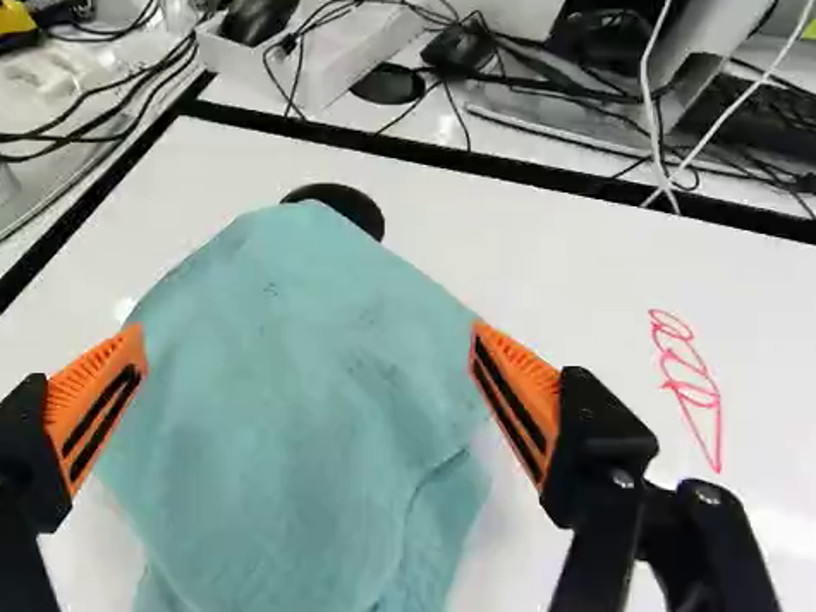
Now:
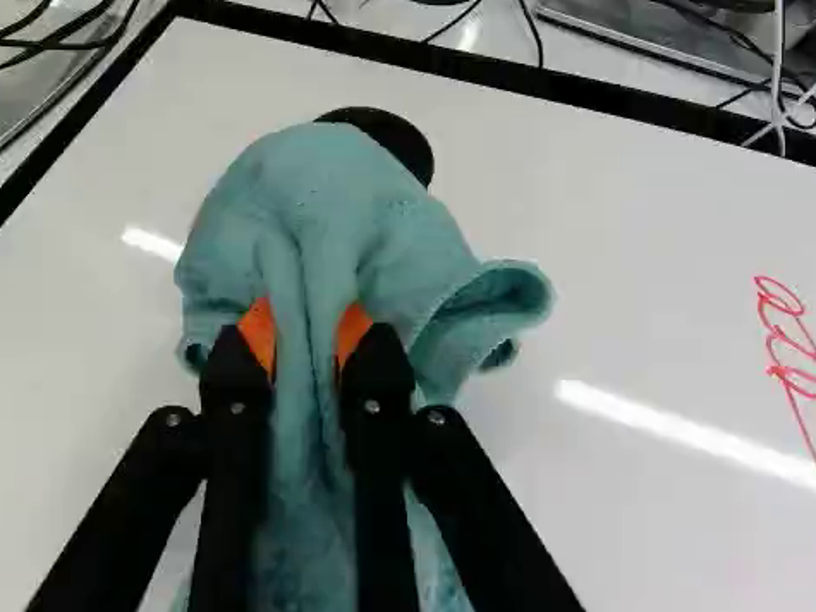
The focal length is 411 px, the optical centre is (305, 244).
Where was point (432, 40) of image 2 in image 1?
[384, 131]
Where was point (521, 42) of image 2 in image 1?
[454, 131]
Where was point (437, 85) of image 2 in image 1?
[388, 165]
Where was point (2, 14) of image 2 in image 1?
[36, 113]
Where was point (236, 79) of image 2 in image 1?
[226, 164]
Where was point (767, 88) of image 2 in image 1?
[652, 160]
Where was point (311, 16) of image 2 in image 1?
[287, 114]
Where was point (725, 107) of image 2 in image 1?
[620, 177]
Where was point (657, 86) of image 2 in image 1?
[565, 163]
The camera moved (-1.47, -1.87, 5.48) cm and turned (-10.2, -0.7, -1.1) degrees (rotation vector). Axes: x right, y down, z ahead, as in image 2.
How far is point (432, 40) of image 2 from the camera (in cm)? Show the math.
Match in image 1: (384, 131)
Lens distortion: small
With the camera's turn undone = (384, 131) rotated by (10.2, 0.7, 1.1) degrees = (398, 49)
Parallax in x = 398 − 432 = -34 px
Pixels from centre = 398 − 305 = 93 px
Depth = (focal length × move right − pixels from centre × move ahead) / parallax = (411 × (-1.47) − 93 × 5.48) / (-34) = (-604.17 − 509.64) / (-34) = -1113.81 / (-34) = 32.8 cm
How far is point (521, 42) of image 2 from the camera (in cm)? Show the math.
Match in image 1: (454, 131)
Lens distortion: small
With the camera's turn undone = (454, 131) rotated by (10.2, 0.7, 1.1) degrees = (473, 50)
Parallax in x = 473 − 521 = -48 px
Pixels from centre = 473 − 305 = 168 px
Depth = (focal length × move right − pixels from centre × move ahead) / parallax = (411 × (-1.47) − 168 × 5.48) / (-48) = (-604.17 − 920.64) / (-48) = -1524.81 / (-48) = 31.8 cm
